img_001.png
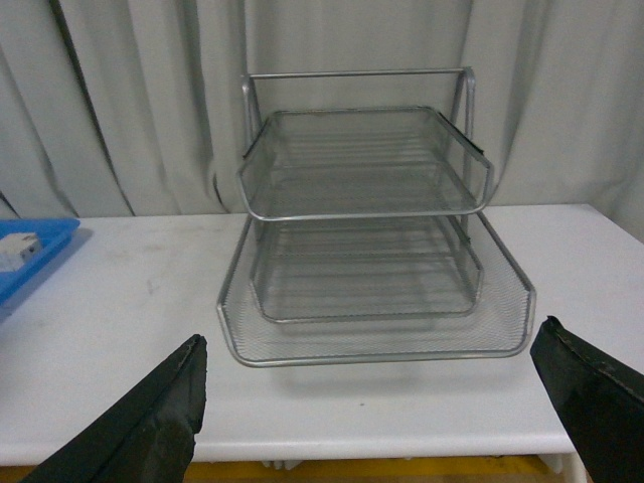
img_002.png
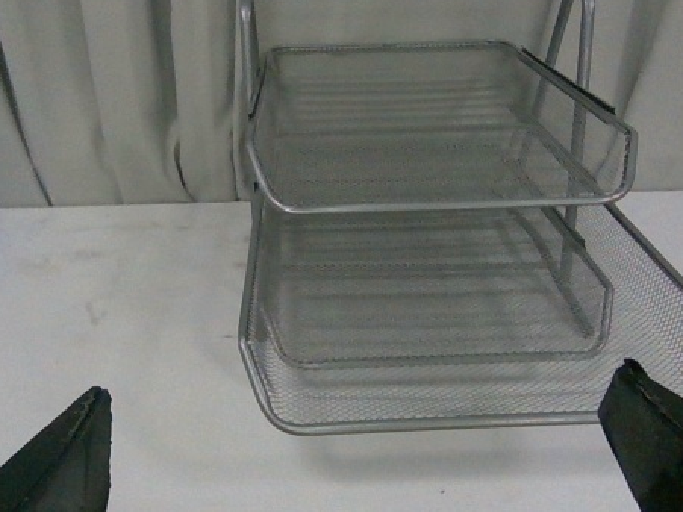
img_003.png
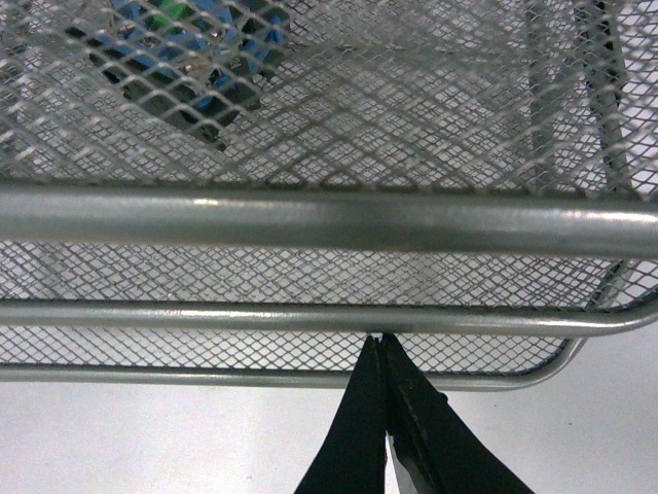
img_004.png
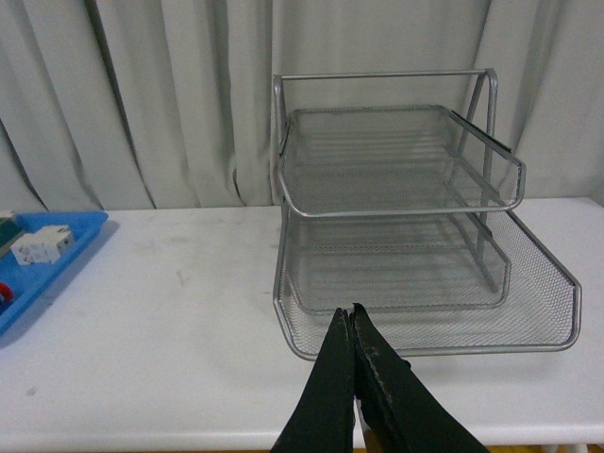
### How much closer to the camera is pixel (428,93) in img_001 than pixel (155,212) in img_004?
10.6 cm

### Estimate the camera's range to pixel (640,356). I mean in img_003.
18.6 cm

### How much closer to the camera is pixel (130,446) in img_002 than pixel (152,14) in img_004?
14.2 cm

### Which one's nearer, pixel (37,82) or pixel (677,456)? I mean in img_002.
pixel (677,456)

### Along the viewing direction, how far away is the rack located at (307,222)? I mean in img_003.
7.6 cm

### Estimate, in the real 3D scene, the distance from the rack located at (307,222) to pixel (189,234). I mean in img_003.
2.3 cm

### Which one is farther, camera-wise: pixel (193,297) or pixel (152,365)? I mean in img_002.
pixel (193,297)

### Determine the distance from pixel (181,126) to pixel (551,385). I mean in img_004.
63.0 cm

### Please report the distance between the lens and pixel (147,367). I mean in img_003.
14.6 cm

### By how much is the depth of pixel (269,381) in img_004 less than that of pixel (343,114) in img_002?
27.9 cm

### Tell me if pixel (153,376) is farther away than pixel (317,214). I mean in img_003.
yes

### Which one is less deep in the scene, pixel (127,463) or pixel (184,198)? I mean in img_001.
pixel (127,463)

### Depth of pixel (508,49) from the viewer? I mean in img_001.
58.6 cm

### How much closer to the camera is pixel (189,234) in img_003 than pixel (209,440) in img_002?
34.4 cm

